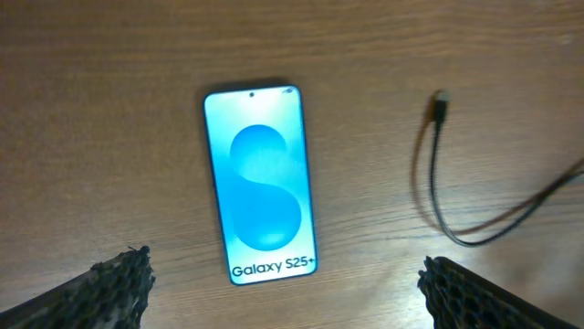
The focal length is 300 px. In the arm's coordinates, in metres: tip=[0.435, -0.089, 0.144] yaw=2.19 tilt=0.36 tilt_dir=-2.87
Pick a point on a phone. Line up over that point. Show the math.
Phone: pixel (254, 120)
Where the gripper would land: (267, 186)
Gap right in the picture ≈ -0.011 m
Gap up in the picture ≈ 0.052 m
Picture right, in the arm's axes = (cos(yaw), sin(yaw)) = (cos(2.19), sin(2.19)) = (-0.580, 0.814)
Picture up, in the arm's axes = (-sin(yaw), cos(yaw)) = (-0.814, -0.580)
Move = gap right × picture right + gap up × picture up = -0.011 × (-0.580, 0.814) + 0.052 × (-0.814, -0.580) = (-0.036, -0.039) m
New position = tip + move = (0.435, -0.089) + (-0.036, -0.039) = (0.399, -0.128) m
Length of the move = √((-0.036)² + (-0.039)²) = 0.053 m
Already lined up (within 0.02 m)? 0.053 ≥ 0.02, so no
